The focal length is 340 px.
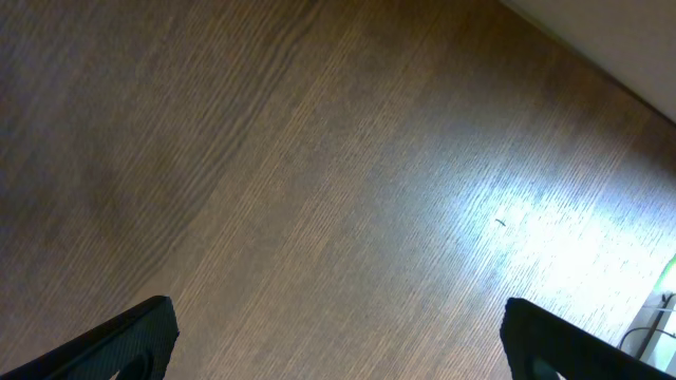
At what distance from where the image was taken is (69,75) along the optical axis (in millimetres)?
261

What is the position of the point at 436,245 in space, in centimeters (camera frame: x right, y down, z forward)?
(8.6, 4.8, 28.9)

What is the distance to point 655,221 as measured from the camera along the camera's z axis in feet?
0.995

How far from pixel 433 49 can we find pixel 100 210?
29.6 cm

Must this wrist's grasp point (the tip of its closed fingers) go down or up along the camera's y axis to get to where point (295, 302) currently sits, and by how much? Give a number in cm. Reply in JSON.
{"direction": "down", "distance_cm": 5.9}

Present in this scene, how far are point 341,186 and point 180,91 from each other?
14.8 cm

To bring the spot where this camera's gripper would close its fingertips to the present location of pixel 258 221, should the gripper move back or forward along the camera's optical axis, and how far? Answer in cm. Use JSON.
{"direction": "forward", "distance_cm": 18.2}

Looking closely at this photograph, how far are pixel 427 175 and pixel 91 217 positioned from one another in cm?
27.1

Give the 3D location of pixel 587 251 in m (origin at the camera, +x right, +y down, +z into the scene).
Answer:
(0.224, 0.056, 0.300)

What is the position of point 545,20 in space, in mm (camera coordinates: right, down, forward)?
(163, -130, 262)

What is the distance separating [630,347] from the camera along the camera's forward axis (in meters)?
0.304

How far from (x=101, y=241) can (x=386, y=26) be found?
0.931 feet

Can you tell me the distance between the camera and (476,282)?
0.294m

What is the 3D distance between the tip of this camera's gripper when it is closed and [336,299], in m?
0.199

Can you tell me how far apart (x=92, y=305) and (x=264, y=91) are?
0.219m

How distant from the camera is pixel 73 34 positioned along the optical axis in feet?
0.851

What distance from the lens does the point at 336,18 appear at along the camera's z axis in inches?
10.75

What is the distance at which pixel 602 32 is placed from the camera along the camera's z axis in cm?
23.2

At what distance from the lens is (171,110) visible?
0.267 m

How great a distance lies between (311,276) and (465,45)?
9.01 inches

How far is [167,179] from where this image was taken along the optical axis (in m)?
0.270

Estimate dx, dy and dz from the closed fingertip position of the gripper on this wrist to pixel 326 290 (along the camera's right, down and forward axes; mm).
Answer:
(-6, 50, 189)
